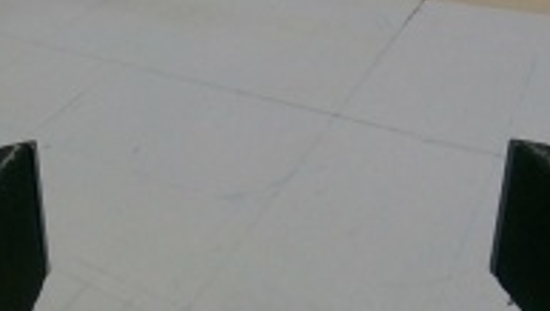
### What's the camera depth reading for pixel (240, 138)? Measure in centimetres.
28.7

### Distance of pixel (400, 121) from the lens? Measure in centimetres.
28.9

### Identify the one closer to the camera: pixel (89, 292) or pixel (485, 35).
pixel (89, 292)

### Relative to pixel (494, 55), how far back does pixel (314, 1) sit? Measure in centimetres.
6.2

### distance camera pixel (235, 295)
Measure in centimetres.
21.8

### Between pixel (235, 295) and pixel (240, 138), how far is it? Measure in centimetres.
8.9

